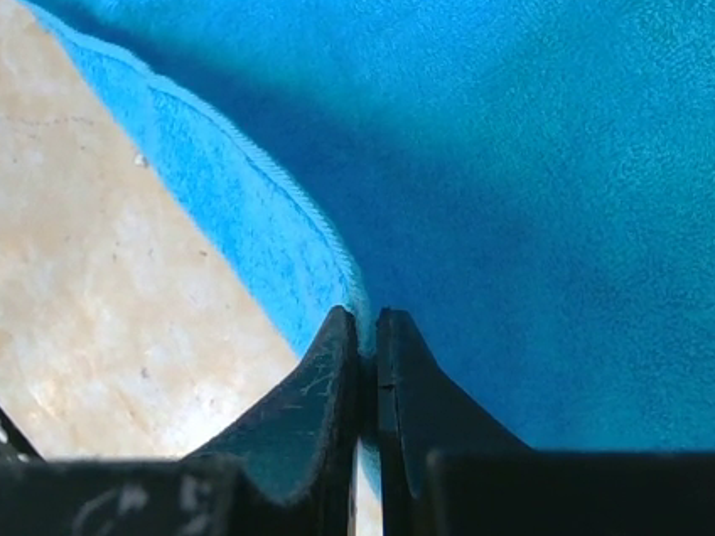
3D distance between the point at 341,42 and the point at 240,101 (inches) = 1.7
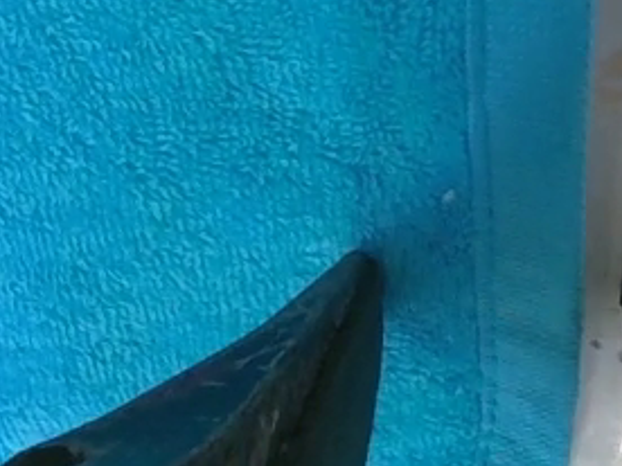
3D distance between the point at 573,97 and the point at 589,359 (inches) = 2.0
